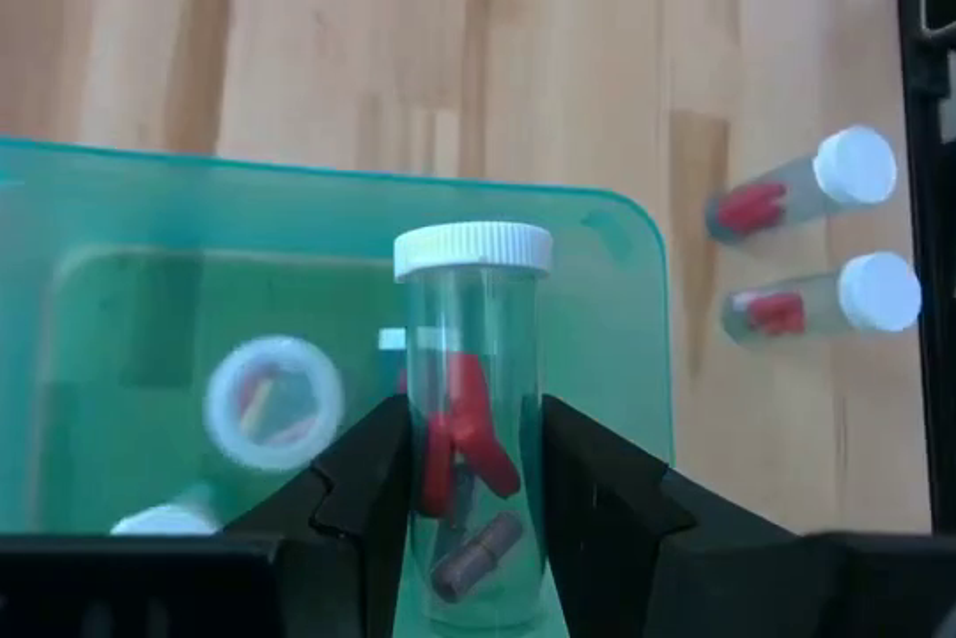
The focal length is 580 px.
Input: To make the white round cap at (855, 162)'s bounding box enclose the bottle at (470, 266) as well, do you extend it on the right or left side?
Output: left
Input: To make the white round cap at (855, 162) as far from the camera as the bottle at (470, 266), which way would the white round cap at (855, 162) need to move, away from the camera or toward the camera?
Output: toward the camera
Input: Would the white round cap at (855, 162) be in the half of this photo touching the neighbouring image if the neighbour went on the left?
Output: no
